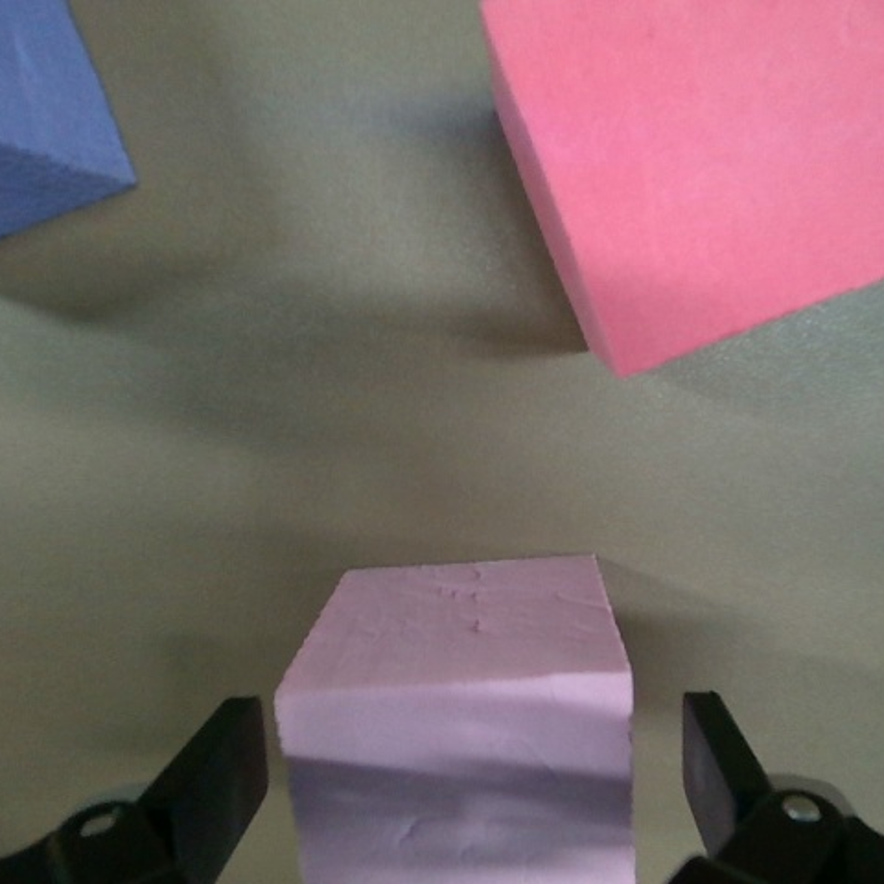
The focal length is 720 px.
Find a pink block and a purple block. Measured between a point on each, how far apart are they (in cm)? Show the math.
Pink block: at (453, 698), depth ≈ 11.8 cm
Purple block: at (24, 139), depth ≈ 13.2 cm
Difference across the image ≈ 12.9 cm
Depth difference = 13.2 - 11.8 = 1.4 cm
Straight-line distance = √(difference across the image² + depth difference²) = √(12.9² + 1.4²) = 13.0 cm
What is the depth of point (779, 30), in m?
0.100
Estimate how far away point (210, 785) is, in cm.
12.3
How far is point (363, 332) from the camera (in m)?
0.169
